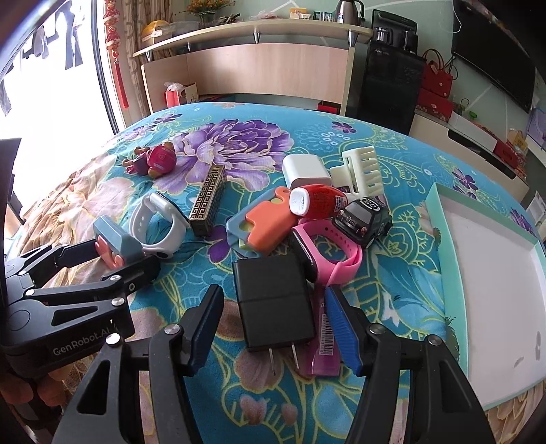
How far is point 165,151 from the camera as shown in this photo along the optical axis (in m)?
0.213

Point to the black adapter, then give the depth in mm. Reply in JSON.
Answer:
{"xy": [273, 301], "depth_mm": 107}

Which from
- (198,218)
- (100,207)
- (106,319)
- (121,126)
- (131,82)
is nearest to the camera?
(106,319)

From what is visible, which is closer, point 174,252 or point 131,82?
point 174,252

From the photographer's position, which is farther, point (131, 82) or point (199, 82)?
point (199, 82)

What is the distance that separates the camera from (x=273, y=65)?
1063 millimetres

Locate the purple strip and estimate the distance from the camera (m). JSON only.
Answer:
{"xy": [326, 345], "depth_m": 0.106}

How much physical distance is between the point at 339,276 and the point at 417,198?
0.180m

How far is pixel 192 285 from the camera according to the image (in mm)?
137

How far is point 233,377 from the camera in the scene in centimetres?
10.0

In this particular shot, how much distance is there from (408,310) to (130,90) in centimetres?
168.1

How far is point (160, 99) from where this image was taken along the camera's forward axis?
42.52 inches

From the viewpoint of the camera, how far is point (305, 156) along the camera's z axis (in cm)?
20.9

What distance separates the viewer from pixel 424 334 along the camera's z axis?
0.110 m

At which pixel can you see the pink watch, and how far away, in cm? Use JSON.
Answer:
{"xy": [331, 249], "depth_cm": 16.2}

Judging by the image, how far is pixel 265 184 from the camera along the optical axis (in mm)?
214

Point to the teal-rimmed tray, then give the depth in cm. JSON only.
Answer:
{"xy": [444, 260], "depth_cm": 13.9}

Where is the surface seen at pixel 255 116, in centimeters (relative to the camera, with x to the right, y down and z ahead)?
(-3.1, -21.8, 34.2)

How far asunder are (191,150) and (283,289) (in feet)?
0.816

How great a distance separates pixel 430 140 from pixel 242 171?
1343 millimetres

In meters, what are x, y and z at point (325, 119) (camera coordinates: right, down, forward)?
(0.098, -0.212, 0.332)
